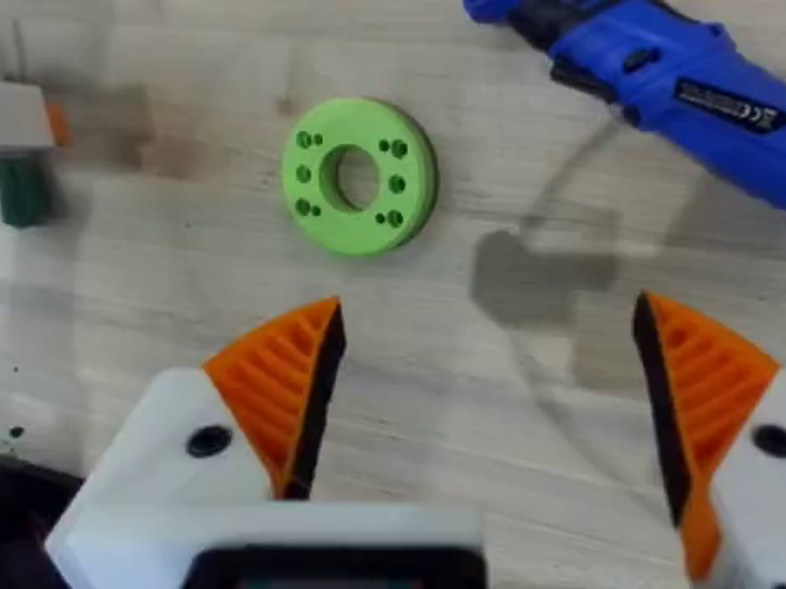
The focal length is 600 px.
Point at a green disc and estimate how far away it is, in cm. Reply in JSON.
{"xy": [347, 123], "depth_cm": 33.2}
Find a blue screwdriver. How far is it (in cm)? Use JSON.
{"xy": [639, 56], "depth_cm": 25.9}
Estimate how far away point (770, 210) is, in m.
0.30
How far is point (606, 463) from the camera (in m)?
0.35
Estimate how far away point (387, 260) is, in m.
0.36
